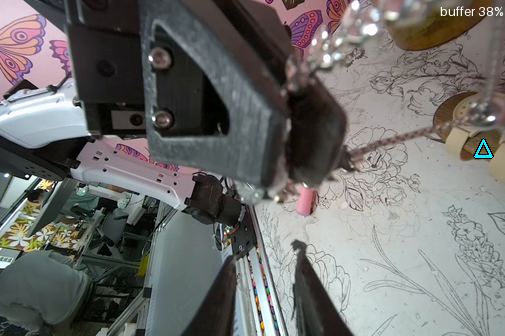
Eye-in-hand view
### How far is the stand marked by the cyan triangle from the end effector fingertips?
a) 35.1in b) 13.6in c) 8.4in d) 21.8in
c) 8.4in

